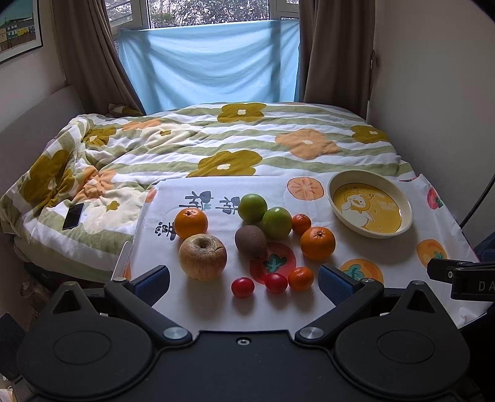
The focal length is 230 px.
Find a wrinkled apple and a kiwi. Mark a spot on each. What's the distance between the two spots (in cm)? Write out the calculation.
Wrinkled apple: at (203, 257), depth ≈ 31.2 cm
Kiwi: at (251, 241), depth ≈ 36.4 cm
Difference in the image plane ≈ 7.0 cm
Depth difference = 36.4 − 31.2 = 5.2 cm
Straight-line distance = √(difference in the image plane² + depth difference²) = √(7.0² + 5.2²) = 8.7 cm
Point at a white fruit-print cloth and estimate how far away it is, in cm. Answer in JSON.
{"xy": [309, 309], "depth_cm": 30.9}
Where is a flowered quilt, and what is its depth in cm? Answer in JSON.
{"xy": [217, 148], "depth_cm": 99.6}
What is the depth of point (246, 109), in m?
1.24
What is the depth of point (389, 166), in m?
0.83
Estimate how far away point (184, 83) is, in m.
1.46
